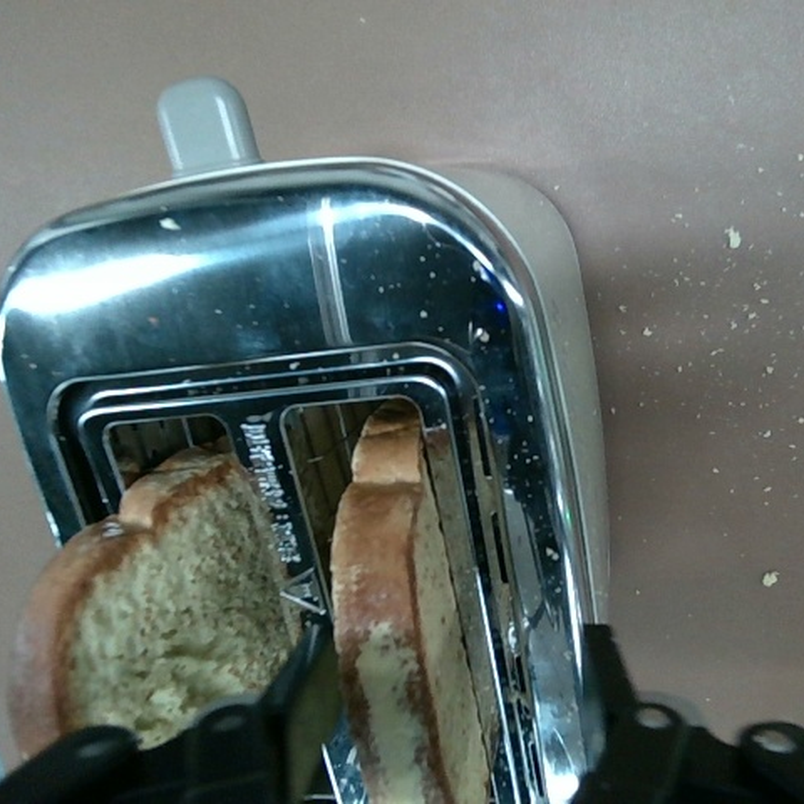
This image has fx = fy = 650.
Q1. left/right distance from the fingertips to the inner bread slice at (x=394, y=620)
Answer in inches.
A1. left by 0.4 inches

